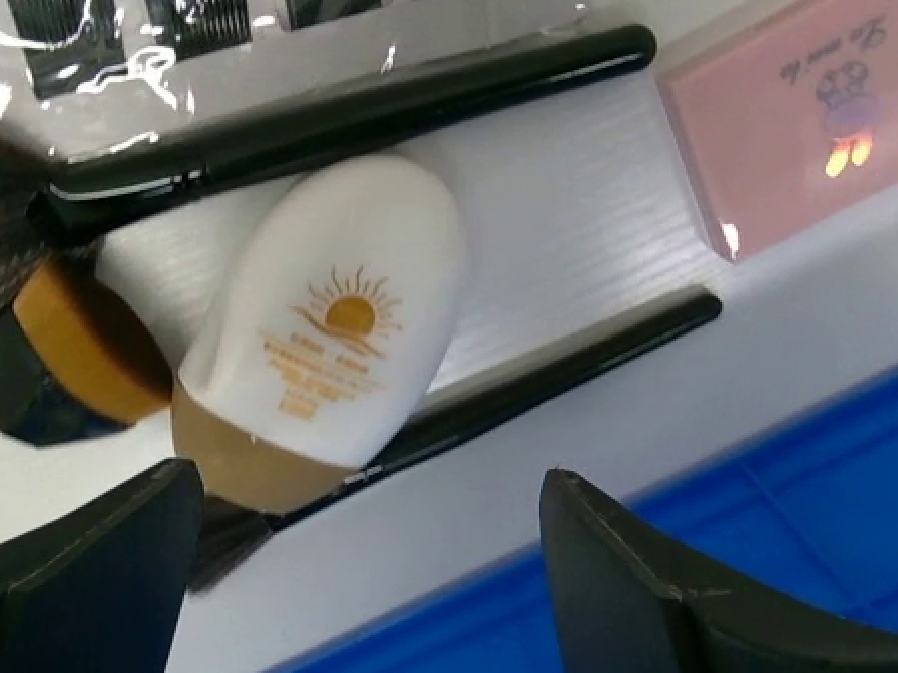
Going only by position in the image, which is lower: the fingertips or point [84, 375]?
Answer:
the fingertips
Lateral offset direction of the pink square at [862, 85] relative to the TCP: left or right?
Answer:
right
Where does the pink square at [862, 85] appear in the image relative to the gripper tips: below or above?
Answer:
above
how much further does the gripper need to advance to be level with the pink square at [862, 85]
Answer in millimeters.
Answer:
96 mm
